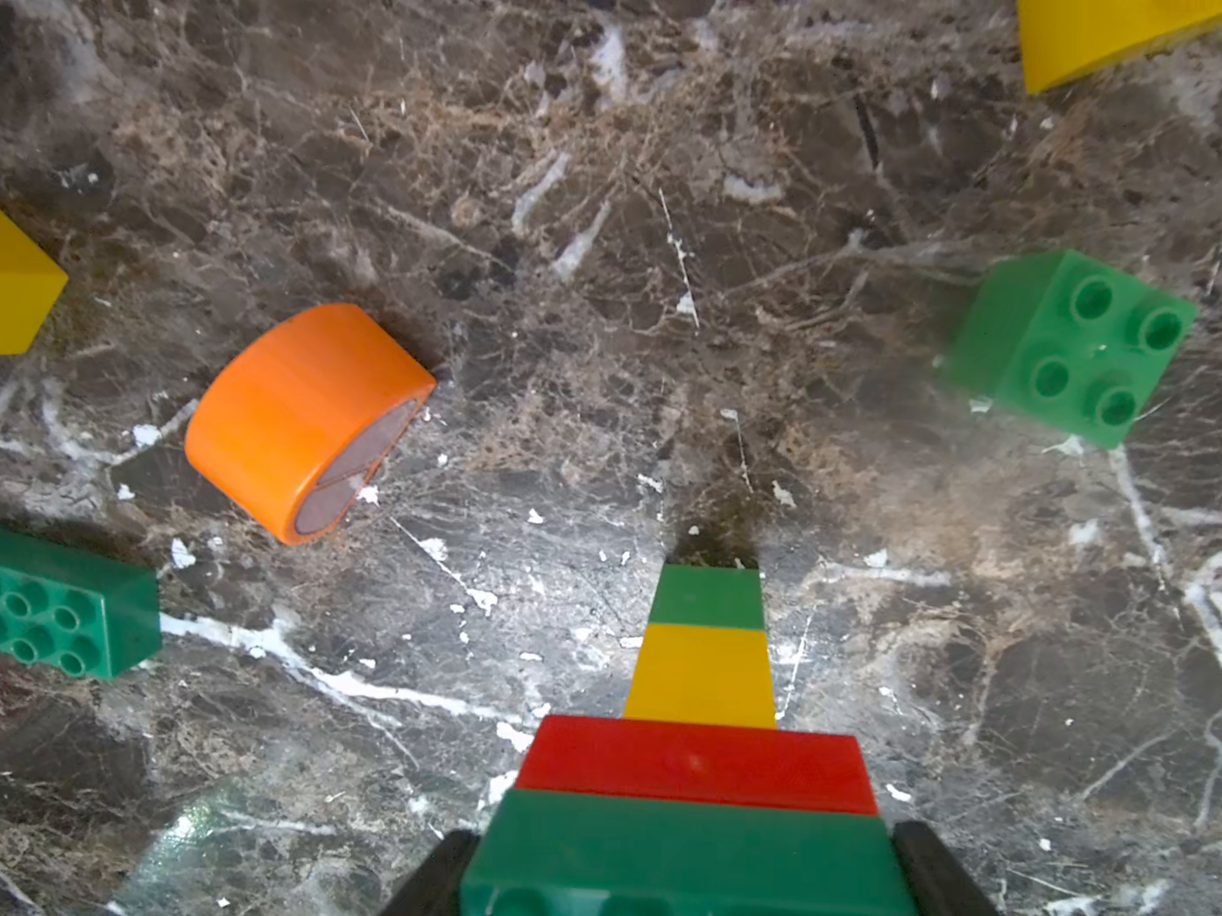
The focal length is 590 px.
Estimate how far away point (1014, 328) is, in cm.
13.4
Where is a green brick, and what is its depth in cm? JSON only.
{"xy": [20, 596], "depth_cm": 18.7}
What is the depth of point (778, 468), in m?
0.18
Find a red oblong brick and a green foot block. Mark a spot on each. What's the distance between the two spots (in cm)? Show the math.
Red oblong brick: at (593, 757), depth ≈ 10.4 cm
Green foot block: at (1066, 344), depth ≈ 12.8 cm
Difference in the image plane ≈ 12.4 cm
Depth difference = 12.8 − 10.4 = 2.4 cm
Straight-line distance = √(difference in the image plane² + depth difference²) = √(12.4² + 2.4²) = 12.6 cm
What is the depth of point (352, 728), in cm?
22.2
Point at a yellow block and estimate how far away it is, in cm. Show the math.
Pixel: (703, 669)
Edge pixels: (635, 670), (772, 680)
Size in pixels = √((772 − 635)² + (680 − 670)²) = 137 px
True size ≈ 3.2 cm
Depth = focal length × true size ÷ size in pixels = 590 × 3.2 ÷ 137 = 13.8 cm
